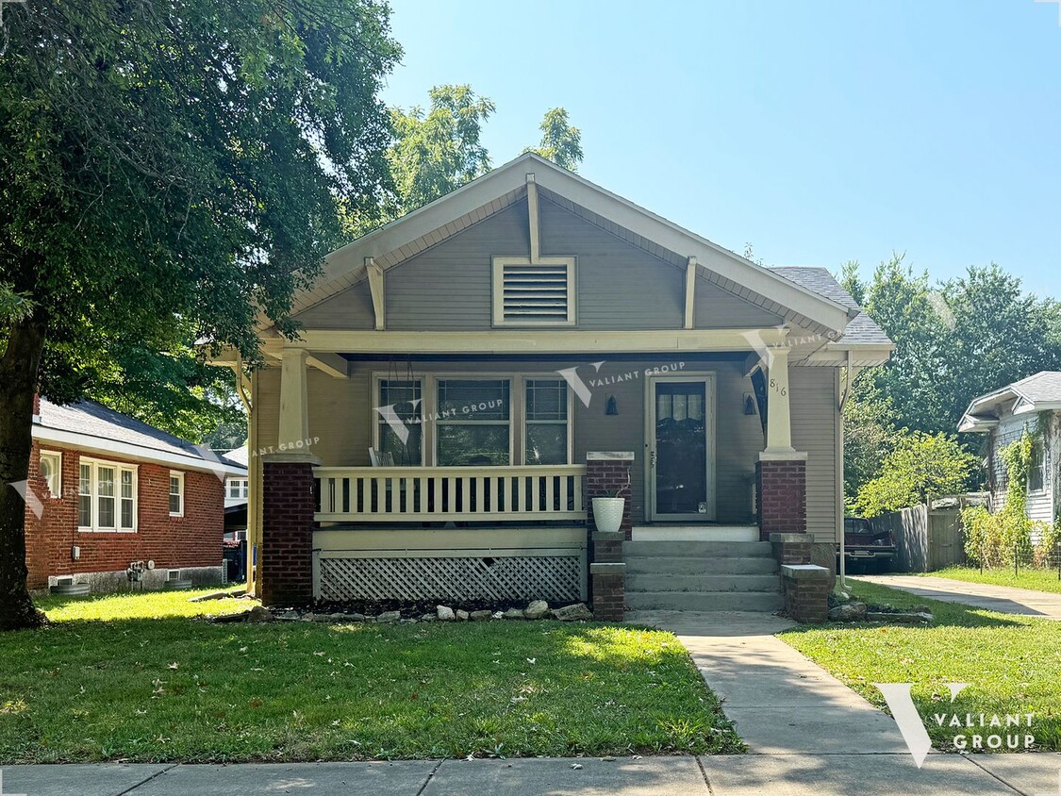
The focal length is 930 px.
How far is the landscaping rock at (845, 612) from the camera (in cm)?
1007.0
